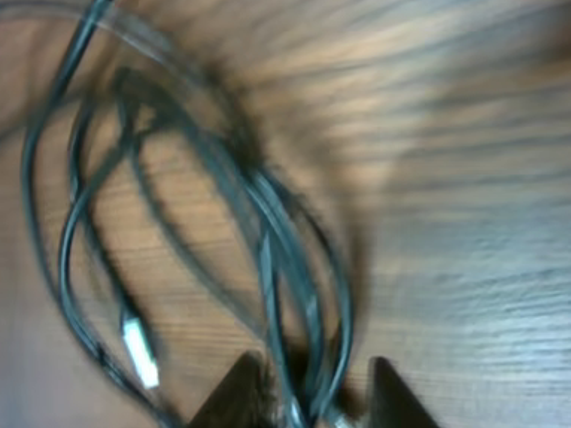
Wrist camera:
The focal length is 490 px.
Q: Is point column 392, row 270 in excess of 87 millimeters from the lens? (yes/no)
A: Yes
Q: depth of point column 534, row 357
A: 141 millimeters
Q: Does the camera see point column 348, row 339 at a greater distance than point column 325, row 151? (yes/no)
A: Yes
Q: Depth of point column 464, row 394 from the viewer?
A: 161 millimeters
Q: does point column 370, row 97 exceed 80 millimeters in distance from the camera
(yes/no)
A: Yes
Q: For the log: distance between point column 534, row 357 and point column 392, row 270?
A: 50 millimeters
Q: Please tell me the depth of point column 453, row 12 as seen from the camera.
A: 108 millimeters
